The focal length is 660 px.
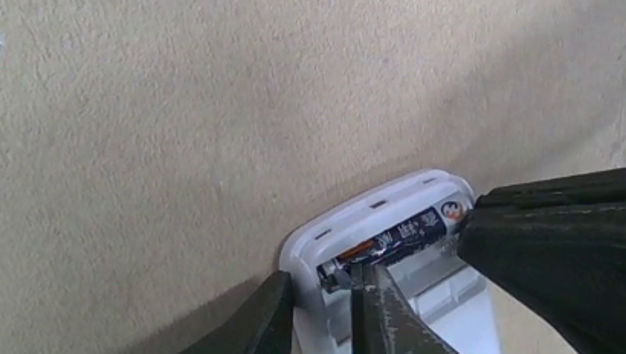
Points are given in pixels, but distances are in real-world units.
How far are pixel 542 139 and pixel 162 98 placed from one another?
0.121 metres

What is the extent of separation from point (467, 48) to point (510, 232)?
57 mm

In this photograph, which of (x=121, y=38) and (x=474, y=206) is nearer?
(x=121, y=38)

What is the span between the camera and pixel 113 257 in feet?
0.446

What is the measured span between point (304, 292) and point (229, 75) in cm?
5.2

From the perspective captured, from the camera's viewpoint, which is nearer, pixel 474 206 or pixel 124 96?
pixel 124 96

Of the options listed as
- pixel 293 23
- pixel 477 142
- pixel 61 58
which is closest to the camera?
pixel 61 58

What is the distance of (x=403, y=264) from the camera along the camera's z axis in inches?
6.40

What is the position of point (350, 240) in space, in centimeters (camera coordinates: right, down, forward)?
(0.9, 1.5, 15.5)

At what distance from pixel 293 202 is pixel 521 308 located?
99 millimetres

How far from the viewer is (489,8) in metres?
0.176

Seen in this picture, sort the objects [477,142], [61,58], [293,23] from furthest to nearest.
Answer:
[477,142] → [293,23] → [61,58]

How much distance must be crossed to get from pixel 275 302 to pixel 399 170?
0.063 m

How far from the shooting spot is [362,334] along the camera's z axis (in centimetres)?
10.8

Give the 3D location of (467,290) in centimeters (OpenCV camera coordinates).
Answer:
(4.2, 3.1, 17.4)

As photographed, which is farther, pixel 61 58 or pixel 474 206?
pixel 474 206

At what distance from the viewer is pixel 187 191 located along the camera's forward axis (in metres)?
0.141

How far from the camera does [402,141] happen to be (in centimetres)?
17.0

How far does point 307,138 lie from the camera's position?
0.506 feet

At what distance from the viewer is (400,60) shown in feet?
0.538

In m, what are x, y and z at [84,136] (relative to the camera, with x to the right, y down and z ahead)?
(-0.043, -0.008, 0.128)

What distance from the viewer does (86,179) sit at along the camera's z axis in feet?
0.426

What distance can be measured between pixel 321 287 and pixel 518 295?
46 mm
